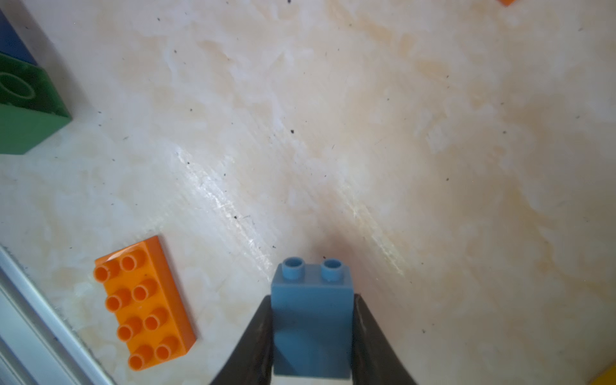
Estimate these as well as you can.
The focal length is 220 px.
[request] After mirroring the image left-to-right, would the blue brick at (311,289) sit to the right or left of the orange brick at (133,274)?
[reply] left
[request] If this photo were rotated 90 degrees counterclockwise, would the blue brick at (311,289) be below or above the orange brick at (133,274)?
[reply] above
[request] A shout from the camera bounces off each object. Which of the orange brick at (133,274) or the blue brick at (311,289) sends its echo back quicker?
[reply] the blue brick
